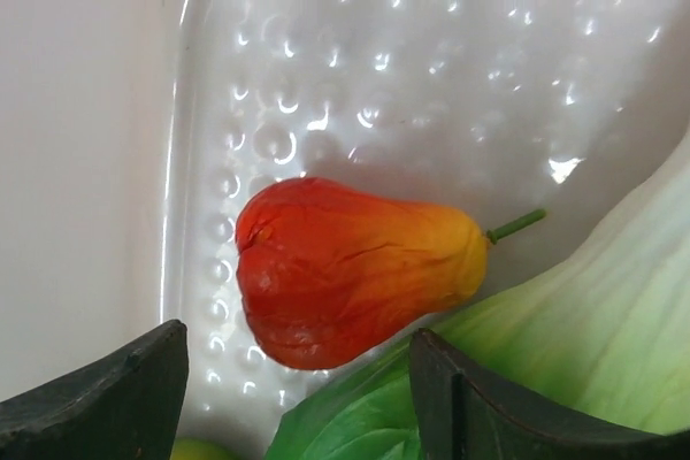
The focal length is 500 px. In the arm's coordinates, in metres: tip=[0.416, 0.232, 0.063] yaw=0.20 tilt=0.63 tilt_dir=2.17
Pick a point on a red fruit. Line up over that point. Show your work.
Red fruit: pixel (352, 270)
Where the gripper would land: (297, 332)
Error right in the image: about 0.018 m
Error up in the image: about 0.022 m
Image right, in the arm's axes = (cos(yaw), sin(yaw)) = (cos(0.20), sin(0.20)) = (0.980, 0.199)
Image up, in the arm's axes = (-sin(yaw), cos(yaw)) = (-0.199, 0.980)
Move = error right * image right + error up * image up = 0.018 * (0.980, 0.199) + 0.022 * (-0.199, 0.980) = (0.013, 0.025) m
Target = tip + move = (0.416, 0.232) + (0.013, 0.025) = (0.429, 0.257) m
Distance to move = sqrt(0.013^2 + 0.025^2) = 0.028 m
Lined up before the move (within 0.02 m)? 0.028 >= 0.02, so no
